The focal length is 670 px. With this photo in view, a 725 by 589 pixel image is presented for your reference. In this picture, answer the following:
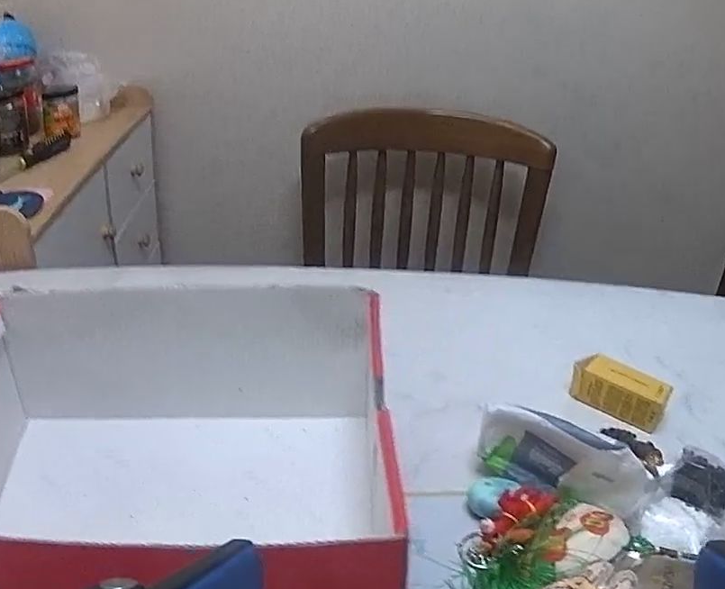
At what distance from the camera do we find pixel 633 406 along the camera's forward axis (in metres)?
0.487

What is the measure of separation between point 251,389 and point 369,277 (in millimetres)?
234

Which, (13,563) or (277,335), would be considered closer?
(13,563)

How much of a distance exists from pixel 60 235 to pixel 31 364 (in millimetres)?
379

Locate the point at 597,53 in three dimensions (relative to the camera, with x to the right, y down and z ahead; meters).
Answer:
(0.434, -0.483, 1.196)

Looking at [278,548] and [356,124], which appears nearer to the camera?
[278,548]

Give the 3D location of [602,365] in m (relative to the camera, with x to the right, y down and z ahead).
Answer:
(0.190, 0.054, 0.510)

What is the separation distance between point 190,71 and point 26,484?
3.122ft

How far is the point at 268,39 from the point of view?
117.3 centimetres

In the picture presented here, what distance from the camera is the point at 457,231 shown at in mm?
1267

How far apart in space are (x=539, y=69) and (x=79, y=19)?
881mm

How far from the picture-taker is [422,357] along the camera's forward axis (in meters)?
0.565

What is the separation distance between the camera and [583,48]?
1192 millimetres

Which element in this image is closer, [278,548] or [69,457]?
[278,548]

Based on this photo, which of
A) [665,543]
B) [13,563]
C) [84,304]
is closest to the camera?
[13,563]

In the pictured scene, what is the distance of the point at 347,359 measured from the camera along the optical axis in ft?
1.524

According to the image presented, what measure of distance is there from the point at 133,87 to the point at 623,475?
3.689 feet

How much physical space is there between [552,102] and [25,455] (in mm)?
1126

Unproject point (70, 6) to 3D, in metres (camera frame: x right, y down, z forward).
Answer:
(-0.567, -0.551, 1.104)

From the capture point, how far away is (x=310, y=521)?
0.403 meters

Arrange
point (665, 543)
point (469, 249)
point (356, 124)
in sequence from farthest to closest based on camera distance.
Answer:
point (469, 249)
point (356, 124)
point (665, 543)

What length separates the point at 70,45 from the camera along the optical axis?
1141mm

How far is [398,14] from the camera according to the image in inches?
45.68
